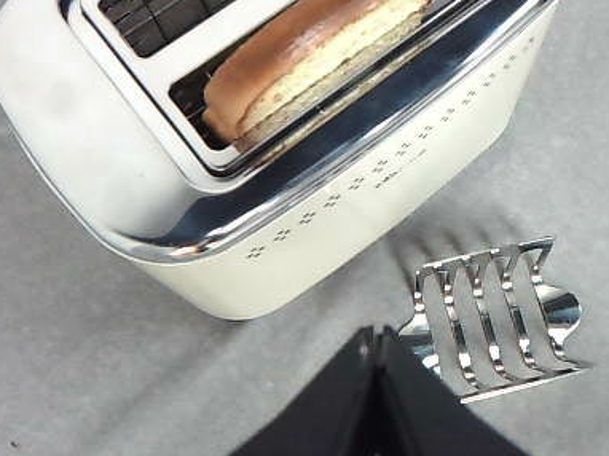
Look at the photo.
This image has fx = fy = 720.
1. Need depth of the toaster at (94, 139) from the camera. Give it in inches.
The toaster at (94, 139) sits about 11.7 in away.
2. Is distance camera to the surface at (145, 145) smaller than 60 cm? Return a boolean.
True
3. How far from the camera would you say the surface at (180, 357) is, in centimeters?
45.4 cm.
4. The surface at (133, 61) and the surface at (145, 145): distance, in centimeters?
roughly 3.8 cm
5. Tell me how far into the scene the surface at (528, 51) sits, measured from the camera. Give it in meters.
Looks like 0.343 m.
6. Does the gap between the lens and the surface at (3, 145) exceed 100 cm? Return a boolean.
False
